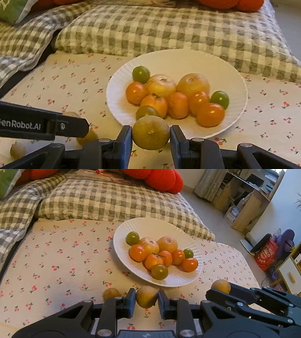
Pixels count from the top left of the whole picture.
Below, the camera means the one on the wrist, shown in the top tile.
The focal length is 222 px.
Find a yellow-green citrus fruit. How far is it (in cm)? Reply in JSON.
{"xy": [151, 132], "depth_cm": 13.6}
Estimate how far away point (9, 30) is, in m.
0.55
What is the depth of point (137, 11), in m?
0.53
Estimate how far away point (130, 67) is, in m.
0.39
